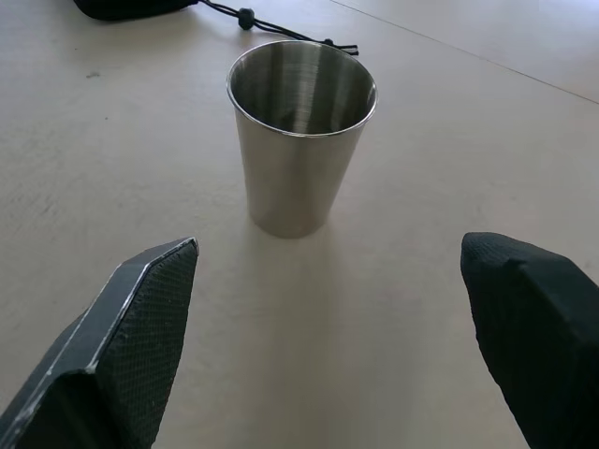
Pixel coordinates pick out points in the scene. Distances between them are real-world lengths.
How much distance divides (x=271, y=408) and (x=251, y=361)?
21 mm

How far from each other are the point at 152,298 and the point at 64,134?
0.207 m

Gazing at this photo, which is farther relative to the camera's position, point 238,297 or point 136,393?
point 238,297

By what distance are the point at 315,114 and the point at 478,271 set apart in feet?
0.427

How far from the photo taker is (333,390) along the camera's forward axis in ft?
0.485

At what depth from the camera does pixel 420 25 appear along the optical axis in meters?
0.348

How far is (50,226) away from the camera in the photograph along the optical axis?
191 mm

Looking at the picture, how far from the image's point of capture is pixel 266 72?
0.176 metres

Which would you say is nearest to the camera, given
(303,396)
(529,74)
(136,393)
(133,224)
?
(136,393)

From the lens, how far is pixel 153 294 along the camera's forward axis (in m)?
0.072

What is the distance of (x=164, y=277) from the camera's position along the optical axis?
0.078 m

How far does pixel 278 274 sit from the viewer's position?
0.612ft

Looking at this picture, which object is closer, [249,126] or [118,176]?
[249,126]

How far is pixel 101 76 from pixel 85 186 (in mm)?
103

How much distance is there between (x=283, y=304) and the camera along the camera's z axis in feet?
0.578

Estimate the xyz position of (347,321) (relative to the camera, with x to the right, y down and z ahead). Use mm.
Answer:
(23, 44, 171)

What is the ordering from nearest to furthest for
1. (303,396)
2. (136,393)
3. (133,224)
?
(136,393)
(303,396)
(133,224)

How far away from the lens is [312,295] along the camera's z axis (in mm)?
180

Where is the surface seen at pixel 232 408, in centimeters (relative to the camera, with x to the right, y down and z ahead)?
(-2.4, 7.0, 14.0)

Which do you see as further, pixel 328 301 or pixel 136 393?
pixel 328 301

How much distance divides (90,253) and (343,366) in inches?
5.24

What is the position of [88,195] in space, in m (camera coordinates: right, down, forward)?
(-0.115, -0.017, 0.204)

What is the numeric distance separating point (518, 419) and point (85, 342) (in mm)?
82
